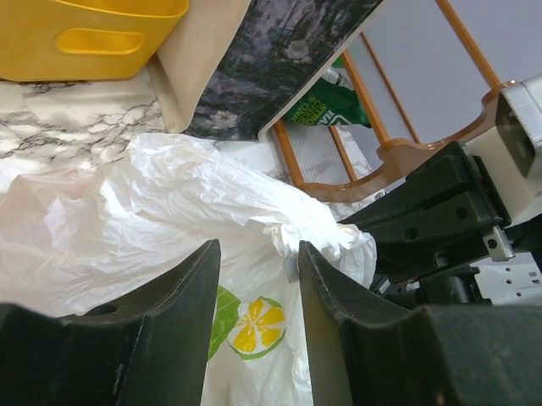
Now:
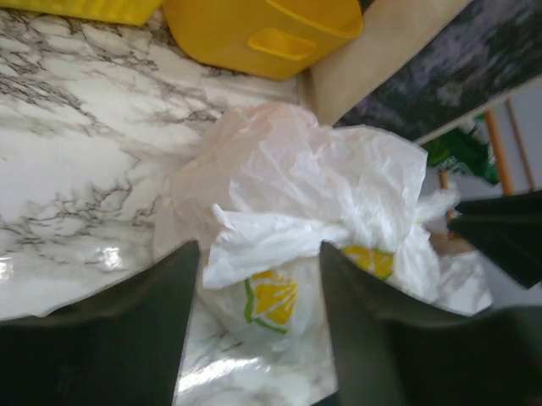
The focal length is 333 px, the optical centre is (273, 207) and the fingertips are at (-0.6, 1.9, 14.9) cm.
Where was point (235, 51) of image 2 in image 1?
[51, 60]
